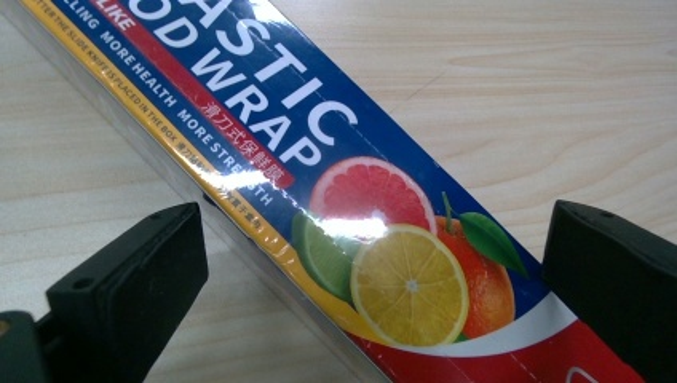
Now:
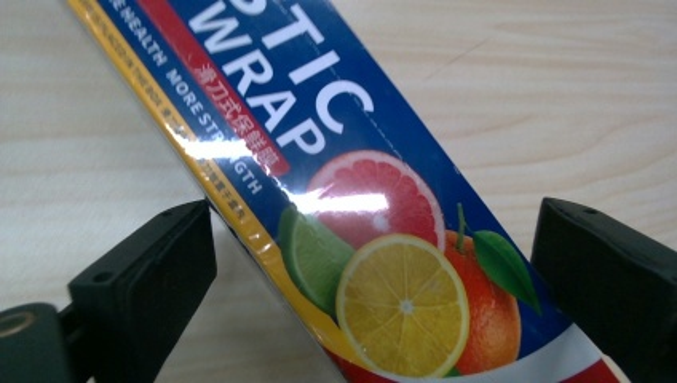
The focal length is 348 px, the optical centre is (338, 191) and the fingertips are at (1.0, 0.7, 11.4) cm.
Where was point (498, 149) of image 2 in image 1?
[463, 173]
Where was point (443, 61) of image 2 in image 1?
[403, 96]
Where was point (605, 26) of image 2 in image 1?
[549, 54]
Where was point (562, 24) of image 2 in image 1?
[509, 55]
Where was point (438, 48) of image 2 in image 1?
[397, 85]
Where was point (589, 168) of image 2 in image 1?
[550, 184]
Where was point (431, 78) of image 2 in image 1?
[393, 113]
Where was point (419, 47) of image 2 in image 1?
[379, 85]
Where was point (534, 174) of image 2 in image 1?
[498, 194]
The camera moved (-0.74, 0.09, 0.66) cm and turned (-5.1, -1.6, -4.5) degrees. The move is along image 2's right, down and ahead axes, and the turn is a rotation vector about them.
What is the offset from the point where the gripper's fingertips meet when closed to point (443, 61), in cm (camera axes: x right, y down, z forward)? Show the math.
Same point in image 1: (403, 96)
Lens distortion: small
Without the rotation = (403, 96) rotated by (5.1, 1.6, 4.5) degrees = (424, 67)
Shift in x = 424 - 443 = -19 px
Pixels from centre = 424 - 338 = 86 px
Depth = (focal length × move right - pixels from centre × move ahead) / shift = (348 × (-0.74) - 86 × 0.66) / (-19) = (-257.52 - 56.76) / (-19) = -314.28 / (-19) = 16.5 cm
Right of the camera = (x - centre x) × depth / focal length = (443 - 338) × 16.5 / 348 = 5.0 cm
Down from the camera = (y - centre y) × depth / focal length = (61 - 191) × 16.5 / 348 = -6.2 cm
Offset = (right, down, depth) - fingertips = (5.0, -6.2, 16.5) - (1.0, 0.7, 11.4) = (4.0, -6.9, 5.1) cm
Would closing now pinch that exact spot? no
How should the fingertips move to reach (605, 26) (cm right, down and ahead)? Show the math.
Same point in image 1: (549, 54)
Lens distortion: small
Without the rotation = (549, 54) rotated by (5.1, 1.6, 4.5) degrees = (583, 33)
Shift in x = 583 - 605 = -22 px
Pixels from centre = 583 - 338 = 245 px
Depth = (focal length × move right - pixels from centre × move ahead) / shift = (348 × (-0.74) - 245 × 0.66) / (-22) = (-257.52 - 161.7) / (-22) = -419.22 / (-22) = 19.1 cm
Right of the camera ≈ 14.8 cm
Down from the camera ≈ -9.2 cm
Offset = (right, down, depth) - fingertips = (14.8, -9.2, 19.1) - (1.0, 0.7, 11.4) = (13.8, -9.9, 7.7) cm
Would closing now pinch that exact spot? no
